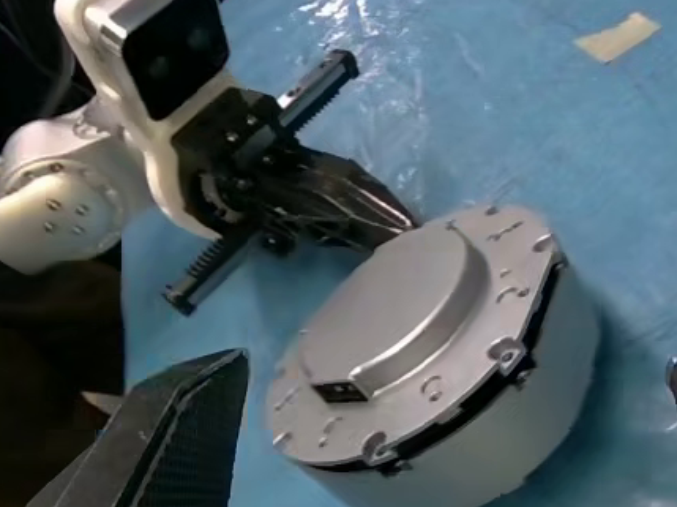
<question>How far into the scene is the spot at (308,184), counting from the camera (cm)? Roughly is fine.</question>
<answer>22 centimetres</answer>
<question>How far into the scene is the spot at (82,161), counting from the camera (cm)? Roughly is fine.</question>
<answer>27 centimetres</answer>
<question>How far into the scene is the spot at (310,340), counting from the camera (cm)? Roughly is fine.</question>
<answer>17 centimetres</answer>
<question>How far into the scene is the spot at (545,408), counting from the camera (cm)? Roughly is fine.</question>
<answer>13 centimetres</answer>
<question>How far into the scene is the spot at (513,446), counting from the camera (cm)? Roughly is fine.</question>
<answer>13 centimetres</answer>
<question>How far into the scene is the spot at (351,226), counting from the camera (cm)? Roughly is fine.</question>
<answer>21 centimetres</answer>
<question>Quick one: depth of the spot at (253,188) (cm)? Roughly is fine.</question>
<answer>23 centimetres</answer>
